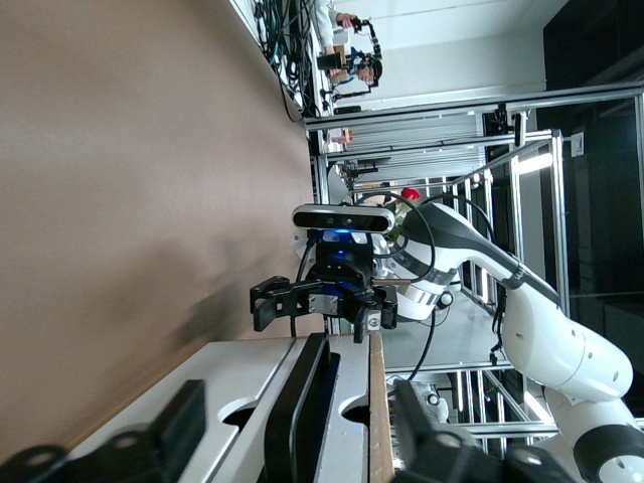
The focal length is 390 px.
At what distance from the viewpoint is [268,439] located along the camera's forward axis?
0.604ft

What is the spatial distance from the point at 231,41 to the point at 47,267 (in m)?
0.561

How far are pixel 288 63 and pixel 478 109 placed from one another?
2.220 ft

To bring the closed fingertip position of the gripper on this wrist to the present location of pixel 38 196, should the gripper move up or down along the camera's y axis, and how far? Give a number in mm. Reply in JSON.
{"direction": "up", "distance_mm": 94}

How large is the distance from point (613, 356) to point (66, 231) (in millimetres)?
750

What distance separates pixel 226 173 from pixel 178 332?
0.896 feet

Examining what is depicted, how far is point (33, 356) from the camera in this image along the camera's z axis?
0.778 ft

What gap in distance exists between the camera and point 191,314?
0.446 metres

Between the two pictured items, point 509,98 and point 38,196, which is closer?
point 38,196

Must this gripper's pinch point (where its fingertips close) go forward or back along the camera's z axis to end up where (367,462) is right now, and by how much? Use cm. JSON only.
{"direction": "forward", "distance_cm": 4.3}

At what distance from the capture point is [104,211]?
312 millimetres

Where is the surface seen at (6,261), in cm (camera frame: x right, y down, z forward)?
(-18.6, 0.9, 22.5)

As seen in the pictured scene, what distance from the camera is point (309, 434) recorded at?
23.3cm

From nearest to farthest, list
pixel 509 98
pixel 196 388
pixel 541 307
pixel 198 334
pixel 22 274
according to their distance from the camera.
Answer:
pixel 196 388 < pixel 22 274 < pixel 198 334 < pixel 541 307 < pixel 509 98

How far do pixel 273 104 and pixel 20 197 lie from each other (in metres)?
0.789

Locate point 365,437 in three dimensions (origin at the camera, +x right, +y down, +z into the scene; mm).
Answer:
(24, 114, 232)

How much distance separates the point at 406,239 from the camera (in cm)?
61.8

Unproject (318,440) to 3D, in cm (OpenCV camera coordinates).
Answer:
(-0.4, 11.3, 22.5)

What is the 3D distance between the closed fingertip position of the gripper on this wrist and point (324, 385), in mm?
145

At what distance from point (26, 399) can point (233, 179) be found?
44.8 cm

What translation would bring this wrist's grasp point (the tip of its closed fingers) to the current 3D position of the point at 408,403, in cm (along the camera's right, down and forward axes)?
(3.9, -0.8, -2.9)

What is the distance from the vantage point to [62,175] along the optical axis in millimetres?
272

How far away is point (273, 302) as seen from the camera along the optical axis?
39.9 centimetres

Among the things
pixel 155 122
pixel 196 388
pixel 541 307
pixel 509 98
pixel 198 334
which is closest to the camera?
pixel 196 388

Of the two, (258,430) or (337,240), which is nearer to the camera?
(258,430)

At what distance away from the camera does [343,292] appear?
1.379ft

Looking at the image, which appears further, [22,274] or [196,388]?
[22,274]
